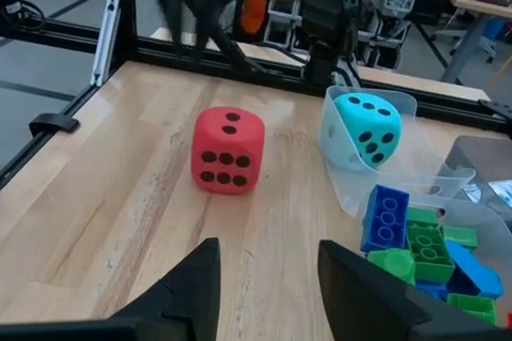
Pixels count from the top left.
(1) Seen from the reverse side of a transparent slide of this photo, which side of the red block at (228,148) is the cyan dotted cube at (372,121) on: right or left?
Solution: Left.
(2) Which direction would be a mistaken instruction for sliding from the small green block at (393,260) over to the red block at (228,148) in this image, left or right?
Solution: Right.
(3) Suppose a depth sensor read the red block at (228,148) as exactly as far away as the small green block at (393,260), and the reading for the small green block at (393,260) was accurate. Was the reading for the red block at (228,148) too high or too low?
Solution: Too low.
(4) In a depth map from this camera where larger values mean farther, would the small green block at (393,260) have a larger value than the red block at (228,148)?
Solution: No.
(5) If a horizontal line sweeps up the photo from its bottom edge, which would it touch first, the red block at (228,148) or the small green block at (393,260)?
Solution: The small green block.
